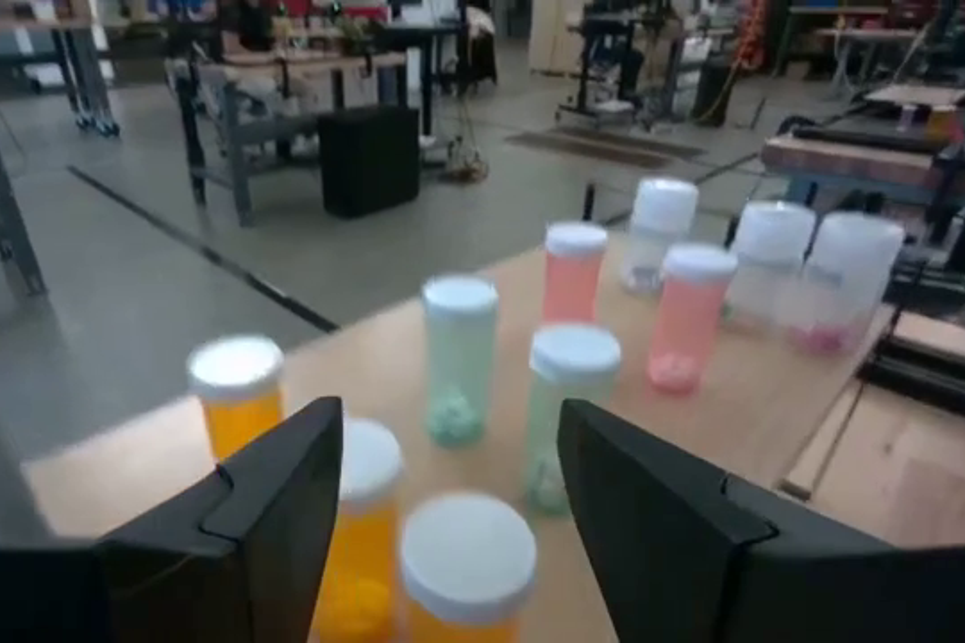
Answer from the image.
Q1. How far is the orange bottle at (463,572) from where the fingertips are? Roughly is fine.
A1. Looks like 3 cm.

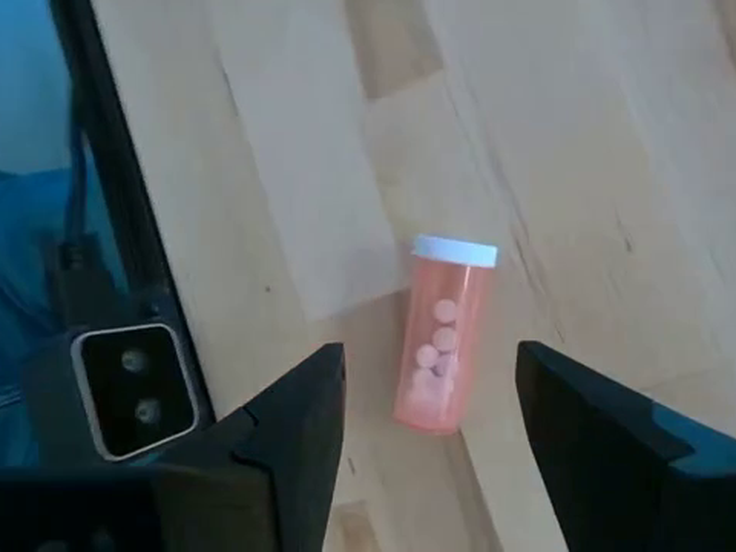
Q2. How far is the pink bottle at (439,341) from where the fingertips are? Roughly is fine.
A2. Looks like 7 cm.

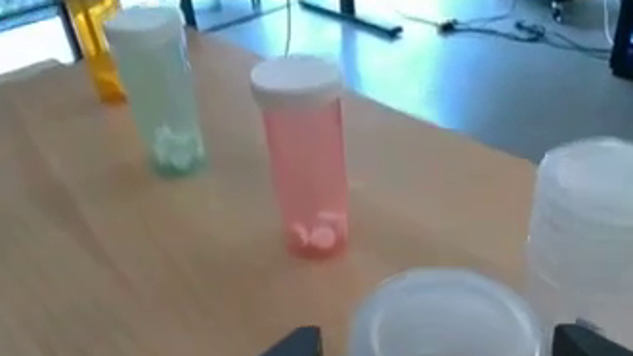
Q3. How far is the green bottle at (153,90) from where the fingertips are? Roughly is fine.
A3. Looks like 17 cm.

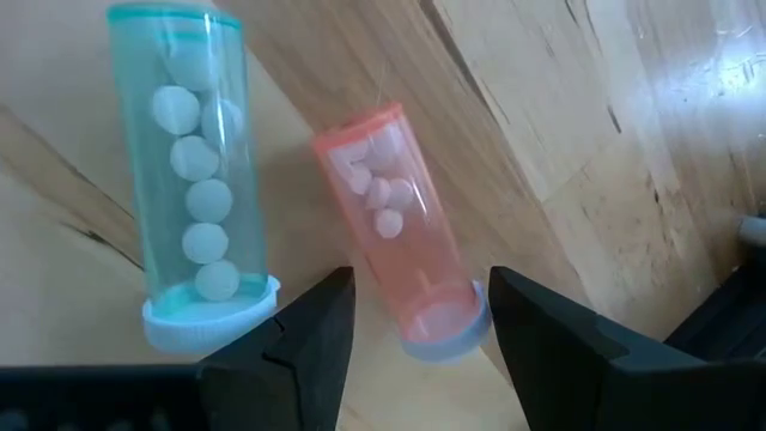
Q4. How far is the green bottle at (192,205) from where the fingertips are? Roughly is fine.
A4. Looks like 6 cm.

